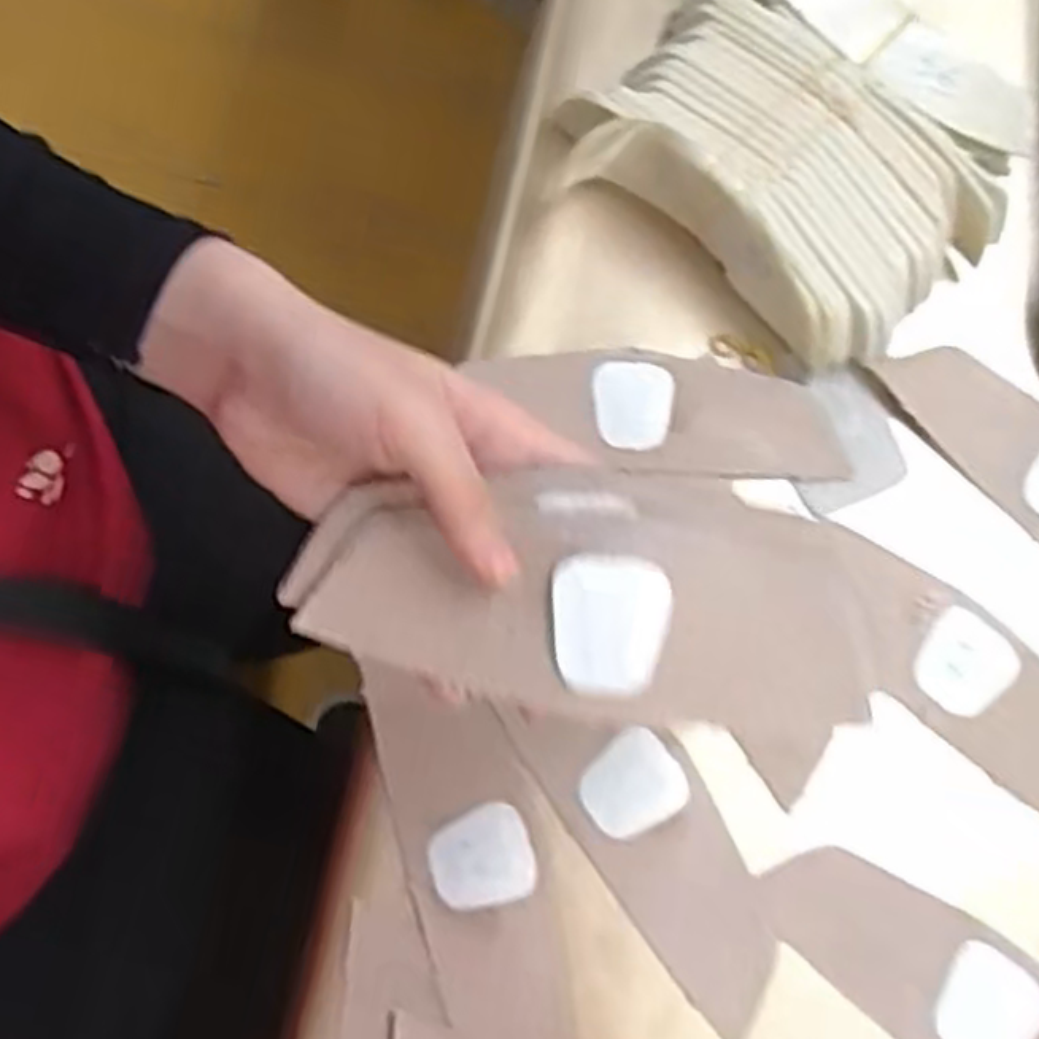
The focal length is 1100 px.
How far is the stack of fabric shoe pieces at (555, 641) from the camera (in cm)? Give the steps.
Edge pixels: (309, 541), (871, 690)
Real size ≈ 17.4 cm
Size in the image = √((871 - 309)² + (690 - 541)²) = 581 px
Depth = focal length · real size / size in the image = 1100 · 17.4 / 581 = 32.9 cm
